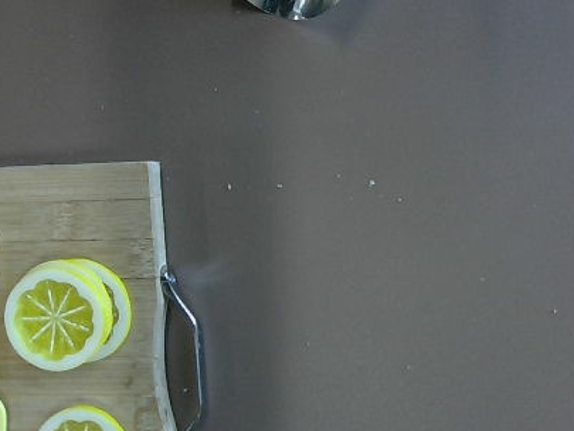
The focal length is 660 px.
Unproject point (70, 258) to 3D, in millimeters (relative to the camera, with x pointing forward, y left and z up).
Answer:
(379, 122, -24)

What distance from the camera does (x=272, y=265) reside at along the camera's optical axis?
379 mm

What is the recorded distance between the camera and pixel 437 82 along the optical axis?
1.161 feet

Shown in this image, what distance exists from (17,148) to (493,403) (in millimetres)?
313

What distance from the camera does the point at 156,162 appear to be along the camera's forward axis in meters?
0.38

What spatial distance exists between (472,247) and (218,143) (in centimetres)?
15.5

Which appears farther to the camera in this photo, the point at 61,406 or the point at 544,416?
the point at 61,406

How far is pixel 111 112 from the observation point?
38.3cm

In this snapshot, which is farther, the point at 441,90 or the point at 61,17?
the point at 61,17

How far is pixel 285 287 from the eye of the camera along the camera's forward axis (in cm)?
37.9

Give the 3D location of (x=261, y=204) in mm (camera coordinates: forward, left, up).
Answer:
(376, 14, 6)

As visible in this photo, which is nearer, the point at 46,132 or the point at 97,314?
the point at 97,314

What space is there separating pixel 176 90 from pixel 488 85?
0.17m

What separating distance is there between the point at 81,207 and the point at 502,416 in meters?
0.27

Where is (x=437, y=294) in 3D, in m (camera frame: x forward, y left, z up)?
(0.367, -0.085, -0.044)

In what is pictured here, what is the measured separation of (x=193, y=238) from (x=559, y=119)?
0.21 metres

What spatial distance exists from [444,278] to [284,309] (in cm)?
9.3

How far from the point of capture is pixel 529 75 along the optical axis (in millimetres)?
346

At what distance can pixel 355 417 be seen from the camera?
1.252 ft

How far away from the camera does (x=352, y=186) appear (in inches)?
14.46

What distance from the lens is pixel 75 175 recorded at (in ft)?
1.23
